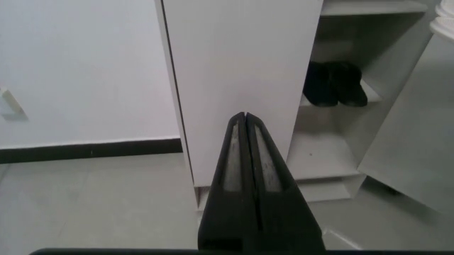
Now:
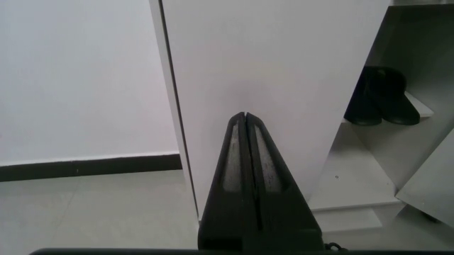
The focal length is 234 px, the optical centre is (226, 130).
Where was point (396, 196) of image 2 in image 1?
[357, 169]
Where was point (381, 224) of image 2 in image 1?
[349, 196]
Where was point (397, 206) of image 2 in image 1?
[360, 178]
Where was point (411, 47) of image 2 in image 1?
[367, 45]
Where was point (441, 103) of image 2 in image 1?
[385, 90]
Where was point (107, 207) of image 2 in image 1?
[118, 183]
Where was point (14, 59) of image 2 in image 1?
[46, 57]
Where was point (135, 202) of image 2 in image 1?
[142, 179]
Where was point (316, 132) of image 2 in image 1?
[282, 110]
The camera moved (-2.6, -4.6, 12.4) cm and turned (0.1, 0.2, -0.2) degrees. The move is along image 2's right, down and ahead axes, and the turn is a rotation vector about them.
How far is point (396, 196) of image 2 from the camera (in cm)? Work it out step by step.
Match in image 1: (357, 169)
Lens distortion: small
Without the rotation = (357, 169) rotated by (-0.1, -0.2, 0.2) degrees = (356, 170)
Shift in x = 356 − 396 = -40 px
Pixels from centre = 356 − 226 = 130 px
Depth = (focal length × move right − pixels from centre × move ahead) / shift = (234 × (-2.6) − 130 × 12.4) / (-40) = (-608.4 − 1612) / (-40) = -2220.4 / (-40) = 55.5 cm
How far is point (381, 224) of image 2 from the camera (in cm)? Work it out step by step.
Match in image 1: (349, 196)
Lens distortion: small
Without the rotation = (349, 196) rotated by (-0.1, -0.2, 0.2) degrees = (348, 197)
Shift in x = 348 − 381 = -33 px
Pixels from centre = 348 − 226 = 122 px
Depth = (focal length × move right − pixels from centre × move ahead) / shift = (234 × (-2.6) − 122 × 12.4) / (-33) = (-608.4 − 1512.8) / (-33) = -2121.2 / (-33) = 64.3 cm
